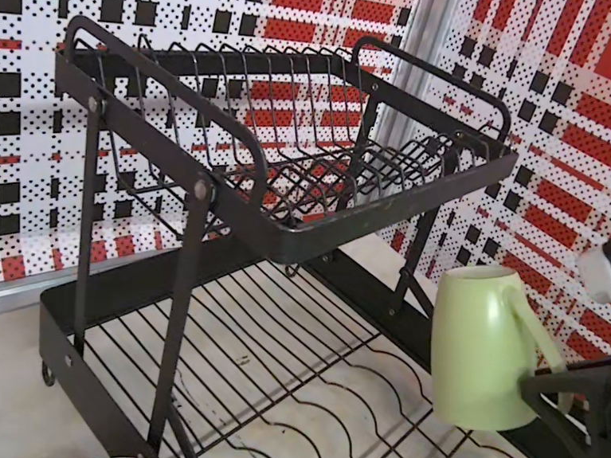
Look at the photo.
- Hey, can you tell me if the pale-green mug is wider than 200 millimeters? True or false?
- false
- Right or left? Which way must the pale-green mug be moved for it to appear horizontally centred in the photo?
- left
